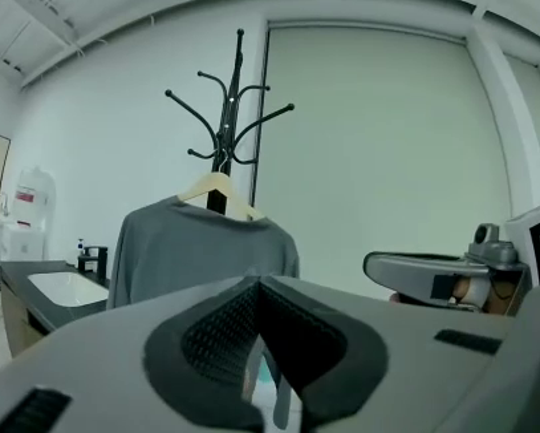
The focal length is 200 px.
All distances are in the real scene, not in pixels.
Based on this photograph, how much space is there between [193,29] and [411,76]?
1.58m

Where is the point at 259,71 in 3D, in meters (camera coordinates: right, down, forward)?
(-0.055, -0.864, 0.994)

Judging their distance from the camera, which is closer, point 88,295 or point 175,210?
point 175,210

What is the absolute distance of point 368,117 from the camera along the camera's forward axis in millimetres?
983

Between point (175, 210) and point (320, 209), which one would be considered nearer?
point (175, 210)

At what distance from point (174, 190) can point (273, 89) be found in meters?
0.84

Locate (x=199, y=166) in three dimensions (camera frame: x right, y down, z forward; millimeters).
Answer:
(-356, -246, 947)

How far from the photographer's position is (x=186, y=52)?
1.00 meters

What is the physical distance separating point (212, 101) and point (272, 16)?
890 mm

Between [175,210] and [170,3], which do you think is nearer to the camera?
[175,210]

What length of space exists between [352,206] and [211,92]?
991 mm

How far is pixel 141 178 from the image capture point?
3.341 feet

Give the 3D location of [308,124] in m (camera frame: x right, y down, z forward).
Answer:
(0.222, -0.510, 1.029)

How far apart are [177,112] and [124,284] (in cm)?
99.8

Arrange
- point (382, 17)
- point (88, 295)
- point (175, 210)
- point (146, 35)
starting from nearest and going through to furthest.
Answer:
point (175, 210)
point (88, 295)
point (382, 17)
point (146, 35)

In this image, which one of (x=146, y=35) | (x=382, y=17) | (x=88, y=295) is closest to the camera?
(x=88, y=295)

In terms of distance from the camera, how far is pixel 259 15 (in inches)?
36.59

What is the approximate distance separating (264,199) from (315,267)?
0.43 m

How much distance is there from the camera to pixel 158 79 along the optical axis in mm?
1029

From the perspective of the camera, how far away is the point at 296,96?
1.04m

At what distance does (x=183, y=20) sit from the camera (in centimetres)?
102.9

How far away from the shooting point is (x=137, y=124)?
1040 mm

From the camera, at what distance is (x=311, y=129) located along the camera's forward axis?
1026 millimetres
